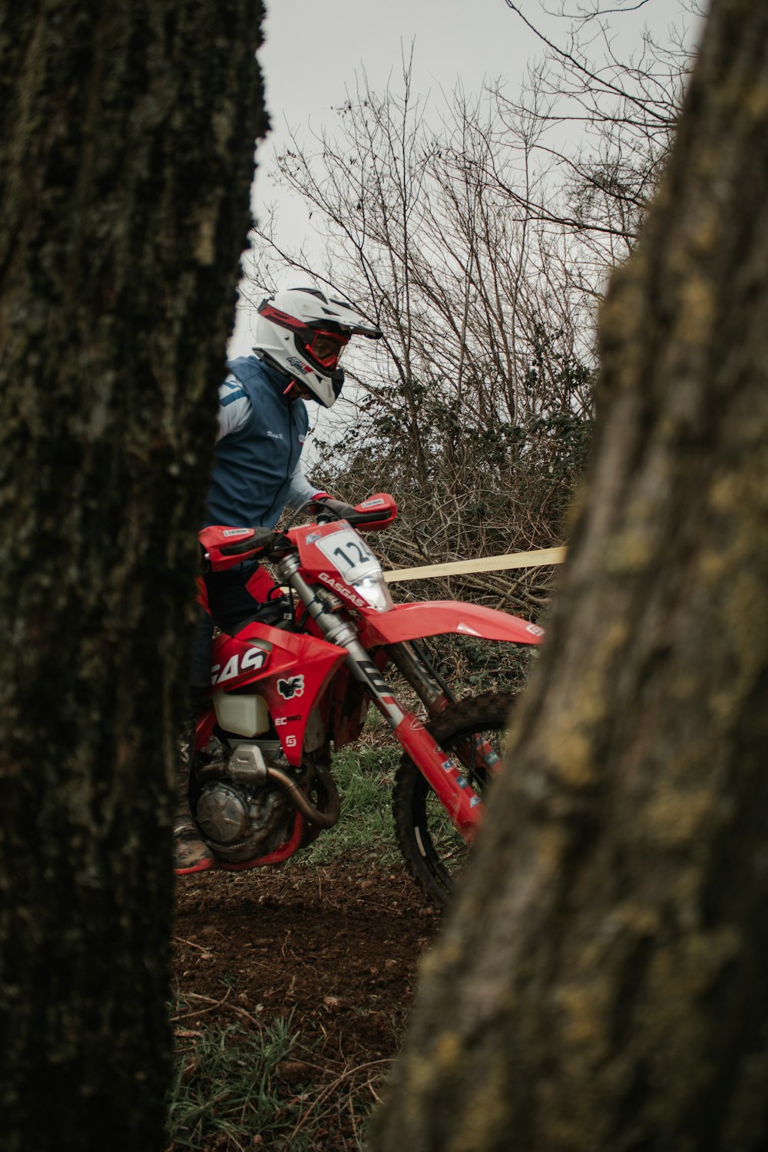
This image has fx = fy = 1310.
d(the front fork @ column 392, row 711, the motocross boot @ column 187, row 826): 1.9 ft
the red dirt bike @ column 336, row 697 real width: 2.7 ft
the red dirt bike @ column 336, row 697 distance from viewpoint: 10.3 ft
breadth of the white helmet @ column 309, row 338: 0.8 ft
